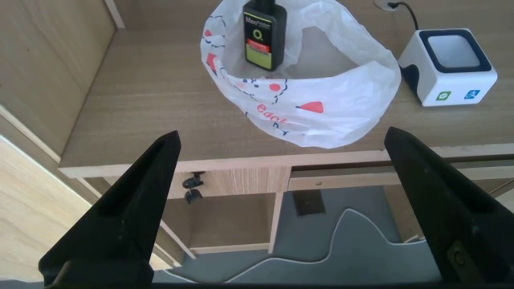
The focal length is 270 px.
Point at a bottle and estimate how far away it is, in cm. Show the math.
Pixel: (263, 32)
Endpoints: (244, 36), (284, 36)
Size in the image = 284 - 244 = 40 px
True size ~ 6.5 cm
Distance = focal length * true size / size in the image = 270 * 6.5 / 40 = 43.9 cm
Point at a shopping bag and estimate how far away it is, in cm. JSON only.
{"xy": [322, 104], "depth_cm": 29.1}
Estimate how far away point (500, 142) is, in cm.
38.9
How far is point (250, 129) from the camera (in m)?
0.389
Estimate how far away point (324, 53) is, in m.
0.473
